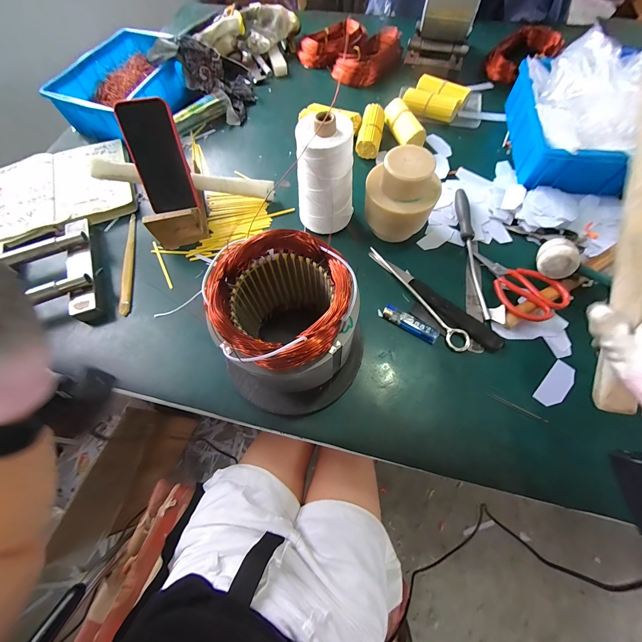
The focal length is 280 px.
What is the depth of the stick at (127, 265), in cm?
48.7
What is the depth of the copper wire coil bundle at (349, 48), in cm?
71.5
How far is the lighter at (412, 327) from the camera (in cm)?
42.2
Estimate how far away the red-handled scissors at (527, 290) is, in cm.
42.7
